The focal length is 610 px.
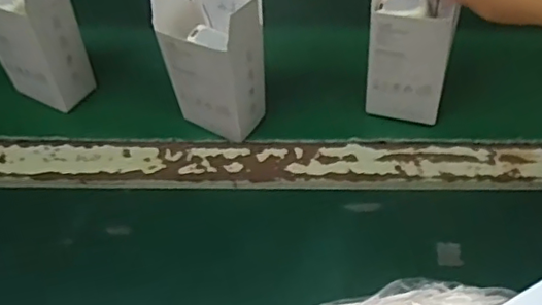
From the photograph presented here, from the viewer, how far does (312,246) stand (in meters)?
0.461

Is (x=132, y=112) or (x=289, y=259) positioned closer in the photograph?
(x=289, y=259)

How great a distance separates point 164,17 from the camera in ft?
1.545

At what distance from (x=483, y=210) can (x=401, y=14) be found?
0.163 metres

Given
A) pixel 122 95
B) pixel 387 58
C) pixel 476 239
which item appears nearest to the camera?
pixel 476 239

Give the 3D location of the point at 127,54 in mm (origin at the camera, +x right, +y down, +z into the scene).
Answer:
(-148, -101, 665)

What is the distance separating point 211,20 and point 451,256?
251mm

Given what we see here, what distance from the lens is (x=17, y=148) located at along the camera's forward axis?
52.5cm

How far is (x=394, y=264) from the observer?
0.440m

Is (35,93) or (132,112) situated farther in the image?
(132,112)

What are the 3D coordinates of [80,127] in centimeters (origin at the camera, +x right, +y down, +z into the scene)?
(-19.5, -2.5, 66.0)

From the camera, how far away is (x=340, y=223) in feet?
1.529

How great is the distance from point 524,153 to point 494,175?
0.126ft

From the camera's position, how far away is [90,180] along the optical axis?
1.633ft

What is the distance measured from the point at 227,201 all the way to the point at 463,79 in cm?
24.1

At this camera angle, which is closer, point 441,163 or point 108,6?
point 441,163

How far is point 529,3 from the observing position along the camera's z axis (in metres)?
0.348

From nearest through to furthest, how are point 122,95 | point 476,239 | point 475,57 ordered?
1. point 476,239
2. point 475,57
3. point 122,95

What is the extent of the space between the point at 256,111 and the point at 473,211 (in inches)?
7.83

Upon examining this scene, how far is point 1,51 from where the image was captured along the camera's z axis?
1.750 feet

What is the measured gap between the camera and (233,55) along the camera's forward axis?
0.459 meters

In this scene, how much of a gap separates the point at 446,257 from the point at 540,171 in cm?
11.7

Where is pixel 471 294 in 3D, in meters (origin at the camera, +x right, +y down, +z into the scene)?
(0.133, 0.094, 0.389)
